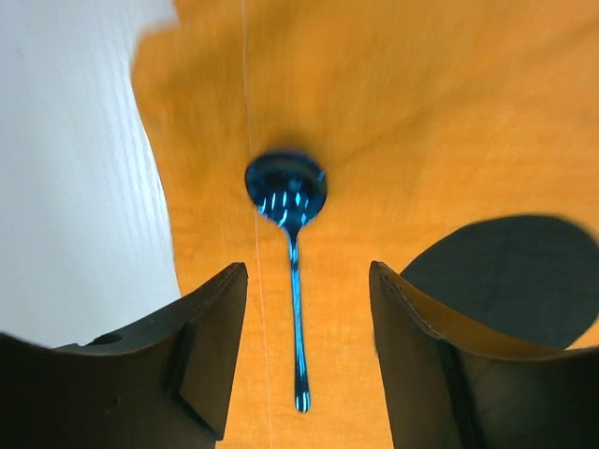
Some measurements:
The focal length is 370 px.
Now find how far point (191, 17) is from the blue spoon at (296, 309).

162 mm.

